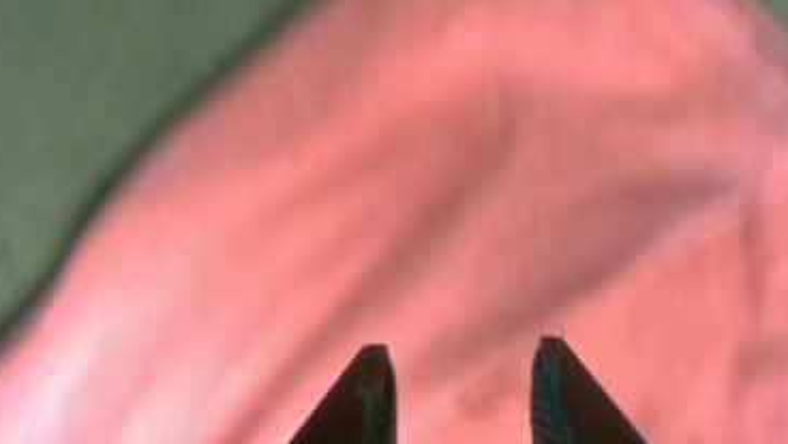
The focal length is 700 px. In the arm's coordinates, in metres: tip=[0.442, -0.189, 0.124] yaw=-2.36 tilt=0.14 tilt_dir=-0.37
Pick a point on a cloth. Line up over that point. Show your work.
Cloth: pixel (534, 146)
Spot straight below the gripper: (484, 129)
Error right in the picture ≈ 0.016 m
Error up in the picture ≈ -0.006 m
Picture right, in the arm's axes = (cos(yaw), sin(yaw)) = (cos(-2.36), sin(-2.36)) = (-0.710, -0.704)
Picture up, in the arm's axes = (-sin(yaw), cos(yaw)) = (0.704, -0.710)
Move = error right × picture right + error up × picture up = 0.016 × (-0.710, -0.704) + (-0.006) × (0.704, -0.710) = (-0.016, -0.007) m
Target = tip + move = (0.442, -0.189) + (-0.016, -0.007) = (0.426, -0.196) m
Length of the move = √((-0.016)² + (-0.007)²) = 0.017 m
Lined up before the move (within 0.02 m)? 0.017 < 0.02, so yes
